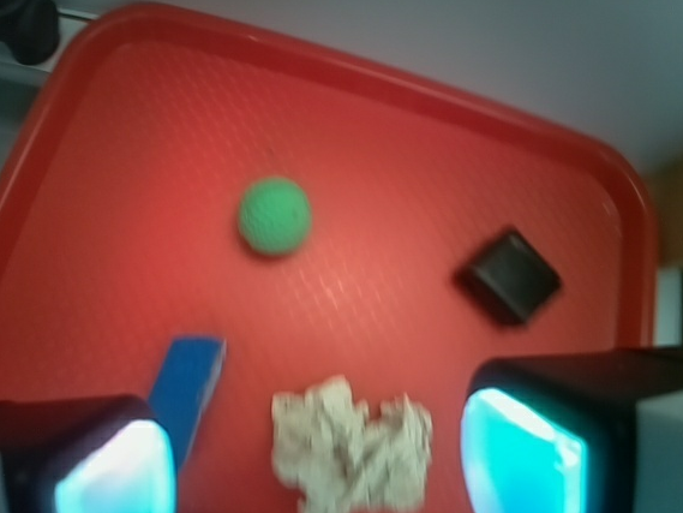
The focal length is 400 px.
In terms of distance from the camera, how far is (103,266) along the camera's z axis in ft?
0.727

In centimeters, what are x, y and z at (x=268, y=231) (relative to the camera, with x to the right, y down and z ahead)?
(-3.9, -1.4, 21.2)

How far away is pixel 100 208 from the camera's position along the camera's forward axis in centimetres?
22.8

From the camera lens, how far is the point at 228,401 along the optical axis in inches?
8.53

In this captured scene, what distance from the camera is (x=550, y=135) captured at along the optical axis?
10.74 inches

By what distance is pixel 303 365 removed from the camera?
22.7cm

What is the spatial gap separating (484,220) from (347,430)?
0.517 feet

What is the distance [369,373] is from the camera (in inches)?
9.11

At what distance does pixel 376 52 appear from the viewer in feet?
0.857

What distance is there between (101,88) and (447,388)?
290 millimetres

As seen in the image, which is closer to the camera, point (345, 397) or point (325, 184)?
point (345, 397)

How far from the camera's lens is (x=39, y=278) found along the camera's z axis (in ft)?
0.704

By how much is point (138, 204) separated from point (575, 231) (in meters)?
0.287

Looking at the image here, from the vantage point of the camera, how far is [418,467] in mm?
208

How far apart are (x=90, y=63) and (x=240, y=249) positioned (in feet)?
0.530

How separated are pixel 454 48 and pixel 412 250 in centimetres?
13.0

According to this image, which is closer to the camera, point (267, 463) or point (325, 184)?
point (267, 463)

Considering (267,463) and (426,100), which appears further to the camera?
(426,100)

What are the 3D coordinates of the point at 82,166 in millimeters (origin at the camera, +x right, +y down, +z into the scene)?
(-160, -56, 231)

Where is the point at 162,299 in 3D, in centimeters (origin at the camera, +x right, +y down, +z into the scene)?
(-10.3, 2.5, 22.3)

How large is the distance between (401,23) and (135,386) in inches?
10.45
